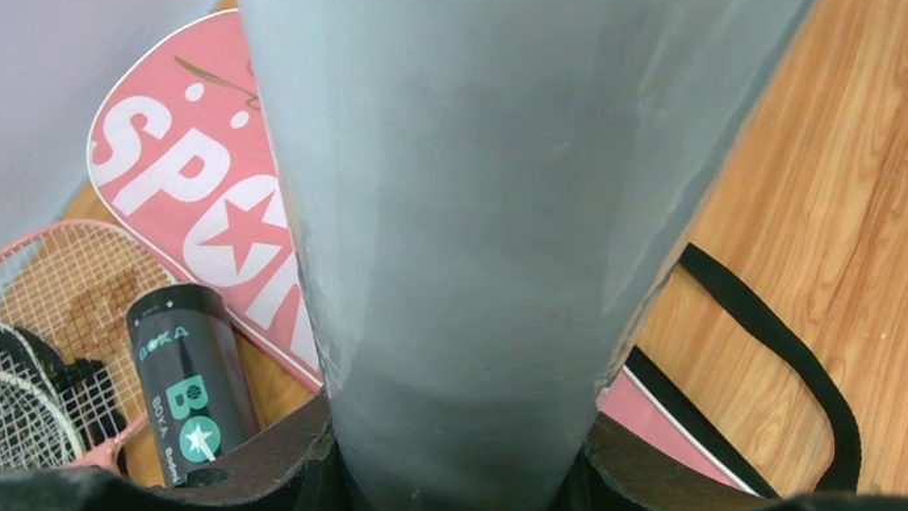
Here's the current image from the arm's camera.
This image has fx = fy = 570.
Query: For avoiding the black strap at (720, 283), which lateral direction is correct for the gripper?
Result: left
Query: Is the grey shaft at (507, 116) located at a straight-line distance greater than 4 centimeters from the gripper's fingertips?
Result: Yes
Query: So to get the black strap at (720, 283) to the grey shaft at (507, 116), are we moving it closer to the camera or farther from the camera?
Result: closer
